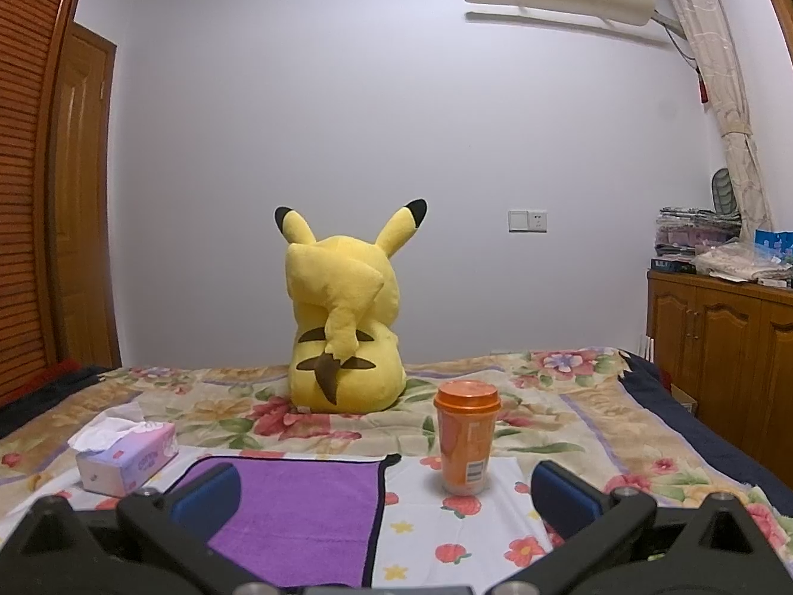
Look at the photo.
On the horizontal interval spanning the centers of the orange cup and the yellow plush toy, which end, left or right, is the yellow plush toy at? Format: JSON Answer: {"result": "left"}
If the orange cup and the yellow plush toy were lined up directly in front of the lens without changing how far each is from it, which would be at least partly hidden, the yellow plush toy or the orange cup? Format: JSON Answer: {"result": "the yellow plush toy"}
